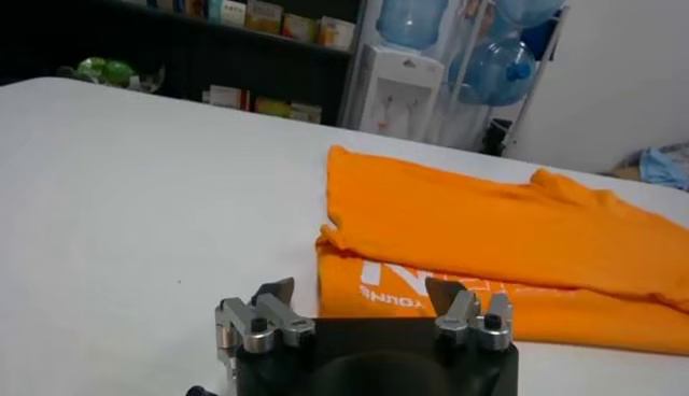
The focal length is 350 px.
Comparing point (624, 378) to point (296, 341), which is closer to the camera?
point (296, 341)

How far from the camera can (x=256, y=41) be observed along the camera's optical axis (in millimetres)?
1620

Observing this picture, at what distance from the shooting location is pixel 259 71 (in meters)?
1.689

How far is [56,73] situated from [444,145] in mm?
1843

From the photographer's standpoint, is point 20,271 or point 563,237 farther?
point 563,237

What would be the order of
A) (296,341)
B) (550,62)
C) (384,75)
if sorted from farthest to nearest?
1. (550,62)
2. (384,75)
3. (296,341)

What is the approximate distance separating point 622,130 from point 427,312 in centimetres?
240.7

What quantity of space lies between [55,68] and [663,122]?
10.228 ft

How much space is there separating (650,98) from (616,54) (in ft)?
1.221

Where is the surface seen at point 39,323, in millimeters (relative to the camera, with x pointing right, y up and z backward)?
(-165, -65, -188)

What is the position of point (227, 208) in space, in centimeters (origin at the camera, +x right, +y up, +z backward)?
(-11.0, -0.6, -32.2)

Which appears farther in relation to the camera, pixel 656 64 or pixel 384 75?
pixel 656 64

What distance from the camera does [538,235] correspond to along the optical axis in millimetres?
398

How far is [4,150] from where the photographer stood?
0.331 meters

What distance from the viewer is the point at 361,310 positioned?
238mm

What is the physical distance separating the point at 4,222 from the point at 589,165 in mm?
2554

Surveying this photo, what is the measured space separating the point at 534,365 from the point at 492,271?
9.4cm

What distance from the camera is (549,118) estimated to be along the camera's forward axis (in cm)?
196.5

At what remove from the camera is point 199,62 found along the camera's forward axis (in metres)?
1.643

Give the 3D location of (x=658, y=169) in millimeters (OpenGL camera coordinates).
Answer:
(1720, 177, -1938)

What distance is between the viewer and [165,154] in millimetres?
390

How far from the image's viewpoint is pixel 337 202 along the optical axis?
1.185 ft

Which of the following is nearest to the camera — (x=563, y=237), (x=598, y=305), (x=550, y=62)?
(x=598, y=305)
